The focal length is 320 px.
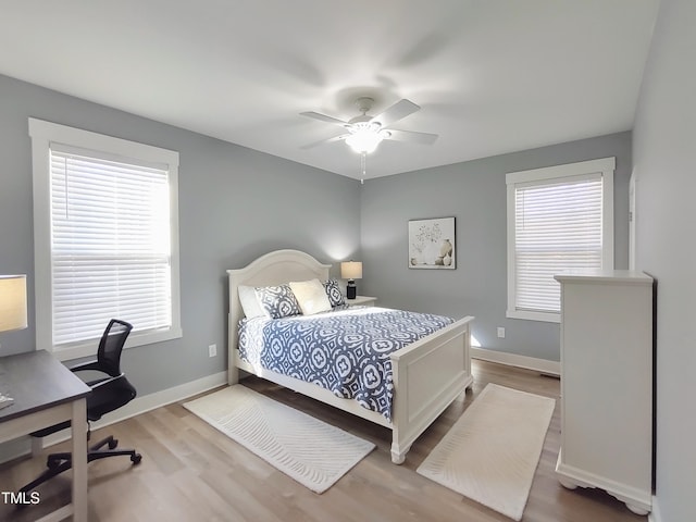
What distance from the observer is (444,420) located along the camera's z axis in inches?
107

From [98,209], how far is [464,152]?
3819mm

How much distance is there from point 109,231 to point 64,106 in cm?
97

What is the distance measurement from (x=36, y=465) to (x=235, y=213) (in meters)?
2.54

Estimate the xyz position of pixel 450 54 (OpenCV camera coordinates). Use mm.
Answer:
(633, -1269, 1989)

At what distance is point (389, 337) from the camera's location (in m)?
2.49

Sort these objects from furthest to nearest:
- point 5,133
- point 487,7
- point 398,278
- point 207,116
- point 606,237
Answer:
point 398,278, point 606,237, point 207,116, point 5,133, point 487,7

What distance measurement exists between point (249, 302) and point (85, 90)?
2.21 meters

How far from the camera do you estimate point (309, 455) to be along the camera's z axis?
2.24m

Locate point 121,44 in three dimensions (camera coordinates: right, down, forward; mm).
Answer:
(-1323, -1266, 1885)

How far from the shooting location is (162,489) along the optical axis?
193cm

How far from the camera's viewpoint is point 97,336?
8.67 ft

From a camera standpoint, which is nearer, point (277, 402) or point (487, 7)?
point (487, 7)

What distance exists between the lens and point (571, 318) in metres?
1.87

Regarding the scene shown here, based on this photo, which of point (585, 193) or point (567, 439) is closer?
point (567, 439)

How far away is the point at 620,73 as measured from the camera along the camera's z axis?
2.21 meters

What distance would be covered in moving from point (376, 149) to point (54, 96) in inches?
114

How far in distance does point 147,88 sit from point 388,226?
351cm

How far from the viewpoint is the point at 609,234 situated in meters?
3.39

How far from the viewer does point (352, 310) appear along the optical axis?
3756mm

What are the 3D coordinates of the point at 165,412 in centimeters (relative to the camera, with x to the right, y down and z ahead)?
(-162, 135, 287)

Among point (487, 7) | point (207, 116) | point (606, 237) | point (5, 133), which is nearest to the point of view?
point (487, 7)
